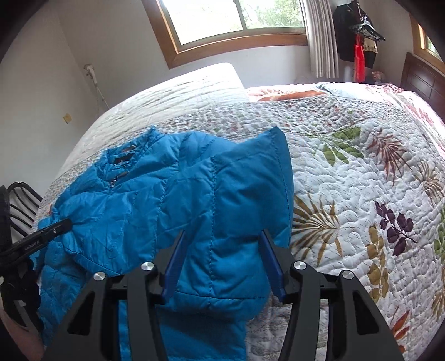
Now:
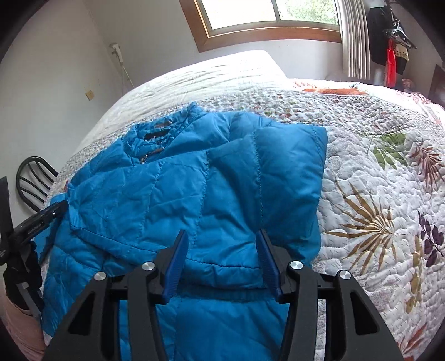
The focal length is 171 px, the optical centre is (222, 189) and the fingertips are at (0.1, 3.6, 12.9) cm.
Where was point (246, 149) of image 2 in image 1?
[191, 166]
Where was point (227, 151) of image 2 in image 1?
[177, 171]
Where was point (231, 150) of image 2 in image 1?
[180, 169]
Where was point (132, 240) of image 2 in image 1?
[108, 260]
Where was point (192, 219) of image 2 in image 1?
[152, 240]
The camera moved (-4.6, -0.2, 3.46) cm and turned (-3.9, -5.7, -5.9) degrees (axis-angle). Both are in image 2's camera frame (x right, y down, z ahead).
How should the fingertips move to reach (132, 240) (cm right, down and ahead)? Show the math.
Same point in image 1: (108, 260)
Lens distortion: too large to triangulate
Estimated depth ~ 15.6 cm
Right of the camera ~ -9.5 cm
Down from the camera ~ 5.4 cm
Offset = (right, down, depth) - fingertips = (-9.5, 5.4, 15.6) - (0.1, 3.6, 12.9) = (-9.6, 1.8, 2.7) cm
Is that point where the fingertips would close? no
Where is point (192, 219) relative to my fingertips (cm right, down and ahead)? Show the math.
Same point in image 1: (152, 240)
Lens distortion: too large to triangulate
Estimated depth ~ 15.6 cm
Right of the camera = (x - centre x) * depth / focal length = (192 - 222) * 15.6 / 171 = -2.7 cm
Down from the camera = (y - centre y) * depth / focal length = (219 - 189) * 15.6 / 171 = 2.7 cm
Offset = (right, down, depth) - fingertips = (-2.7, 2.7, 15.6) - (0.1, 3.6, 12.9) = (-2.8, -0.9, 2.7) cm
Is that point where the fingertips would close? no
